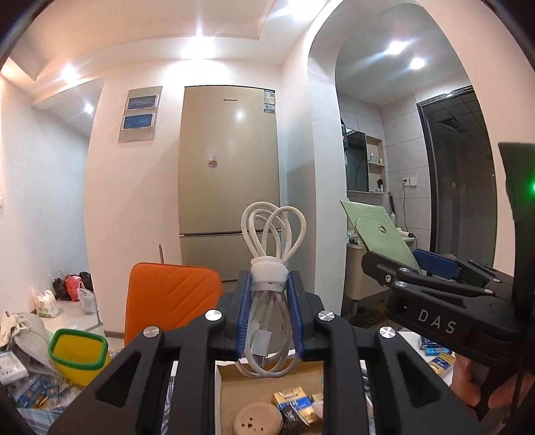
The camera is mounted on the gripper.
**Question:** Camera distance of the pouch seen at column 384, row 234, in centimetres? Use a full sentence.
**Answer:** The pouch seen at column 384, row 234 has a depth from the camera of 16.9 cm.

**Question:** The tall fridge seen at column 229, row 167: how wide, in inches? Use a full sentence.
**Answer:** The tall fridge seen at column 229, row 167 is roughly 20.4 in across.

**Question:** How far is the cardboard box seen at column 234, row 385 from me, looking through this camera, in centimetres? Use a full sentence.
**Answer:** The distance between the lens and the cardboard box seen at column 234, row 385 is 29.9 cm.

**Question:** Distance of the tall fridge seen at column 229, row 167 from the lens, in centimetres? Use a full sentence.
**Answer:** From where the picture was taken, the tall fridge seen at column 229, row 167 is about 98.5 cm away.

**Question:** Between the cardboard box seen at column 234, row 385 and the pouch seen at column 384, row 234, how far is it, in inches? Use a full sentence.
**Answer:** Going straight from the pouch seen at column 384, row 234 to the cardboard box seen at column 234, row 385 covers 14.5 in.

